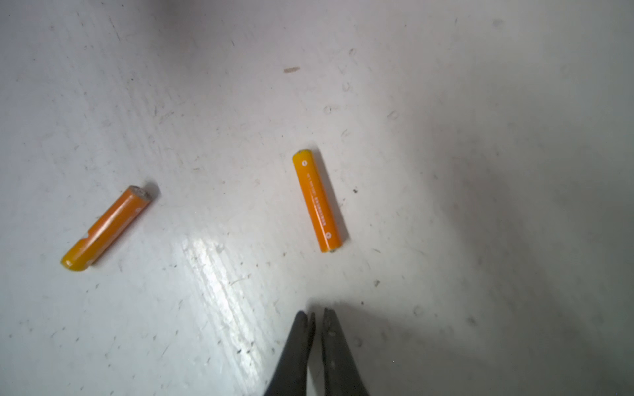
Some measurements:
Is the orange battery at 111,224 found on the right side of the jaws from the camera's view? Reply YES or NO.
NO.
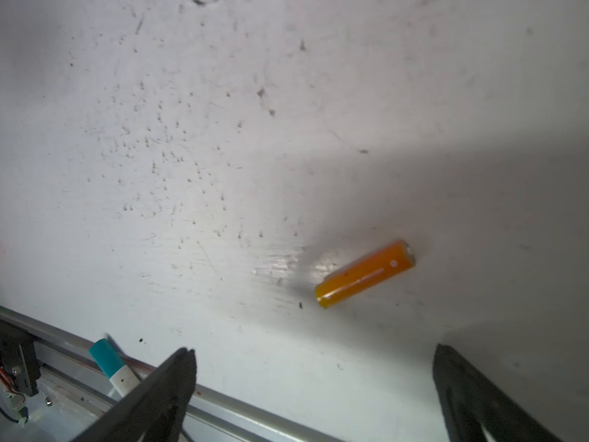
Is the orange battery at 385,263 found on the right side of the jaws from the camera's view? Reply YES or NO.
YES.
